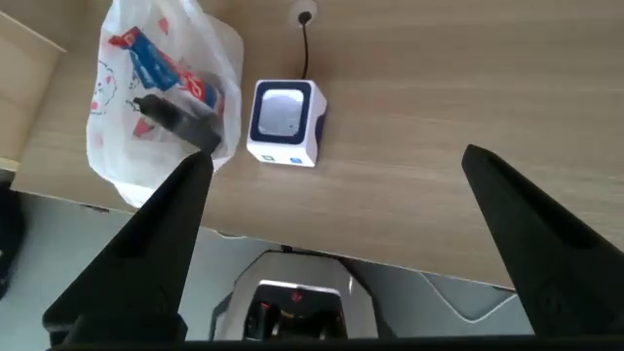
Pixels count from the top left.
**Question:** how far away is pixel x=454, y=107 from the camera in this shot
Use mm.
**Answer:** Approx. 445 millimetres.

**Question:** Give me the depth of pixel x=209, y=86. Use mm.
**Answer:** Approx. 508 millimetres.

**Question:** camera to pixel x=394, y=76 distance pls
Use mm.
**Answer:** Approx. 483 millimetres.

